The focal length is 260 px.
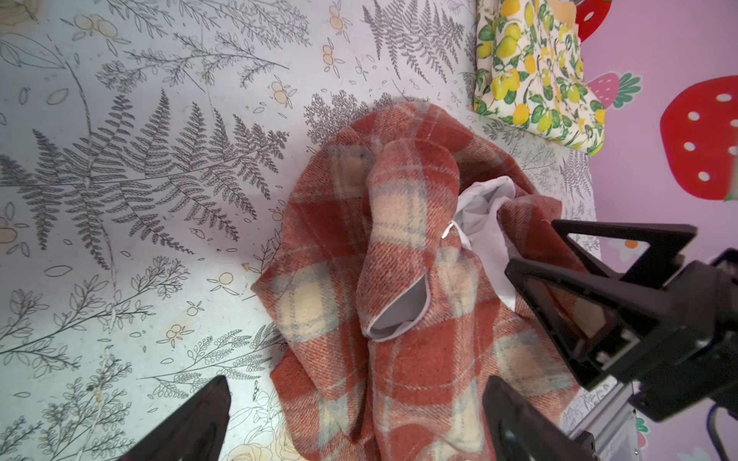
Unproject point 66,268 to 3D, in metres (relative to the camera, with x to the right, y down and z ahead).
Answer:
(-0.164, 0.014, 0.144)

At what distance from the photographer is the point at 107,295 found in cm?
15.2

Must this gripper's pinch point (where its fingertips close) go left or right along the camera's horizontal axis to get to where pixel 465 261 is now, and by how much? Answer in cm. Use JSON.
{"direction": "right", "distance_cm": 7.0}

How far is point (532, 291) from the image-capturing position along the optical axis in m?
0.18

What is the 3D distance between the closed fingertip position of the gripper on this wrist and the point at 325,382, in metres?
0.09

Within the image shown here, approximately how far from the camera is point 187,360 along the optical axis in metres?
0.17

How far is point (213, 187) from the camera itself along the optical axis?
7.14 inches

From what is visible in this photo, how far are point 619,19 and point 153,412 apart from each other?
831mm

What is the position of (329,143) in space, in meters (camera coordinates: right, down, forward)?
(-0.024, -0.075, 0.212)

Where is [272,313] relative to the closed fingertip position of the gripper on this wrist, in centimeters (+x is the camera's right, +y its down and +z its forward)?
(-5.2, -0.9, 6.5)

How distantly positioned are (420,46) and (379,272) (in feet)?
0.88

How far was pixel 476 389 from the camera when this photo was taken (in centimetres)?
18.5

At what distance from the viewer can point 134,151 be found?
0.530ft

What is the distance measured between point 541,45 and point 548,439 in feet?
1.38

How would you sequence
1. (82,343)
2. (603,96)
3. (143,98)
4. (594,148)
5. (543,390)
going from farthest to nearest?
(603,96) > (594,148) > (543,390) > (143,98) > (82,343)

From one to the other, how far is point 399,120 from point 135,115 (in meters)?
0.18

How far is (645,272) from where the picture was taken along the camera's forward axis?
165 mm

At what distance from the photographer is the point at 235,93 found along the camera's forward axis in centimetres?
19.2

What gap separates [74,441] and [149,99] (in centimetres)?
19.2

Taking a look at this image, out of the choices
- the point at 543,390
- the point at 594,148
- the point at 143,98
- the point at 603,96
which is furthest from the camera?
the point at 603,96

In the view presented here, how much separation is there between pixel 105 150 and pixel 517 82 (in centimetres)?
38.4

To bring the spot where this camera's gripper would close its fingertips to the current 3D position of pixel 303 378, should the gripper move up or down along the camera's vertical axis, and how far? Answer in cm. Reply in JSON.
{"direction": "down", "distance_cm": 4.0}

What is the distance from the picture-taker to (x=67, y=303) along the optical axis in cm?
14.3

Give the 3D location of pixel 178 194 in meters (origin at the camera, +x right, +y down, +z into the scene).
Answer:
(-0.120, -0.029, 0.171)

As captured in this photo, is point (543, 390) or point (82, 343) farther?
point (543, 390)

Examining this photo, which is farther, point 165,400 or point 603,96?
point 603,96

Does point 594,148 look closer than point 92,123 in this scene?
No
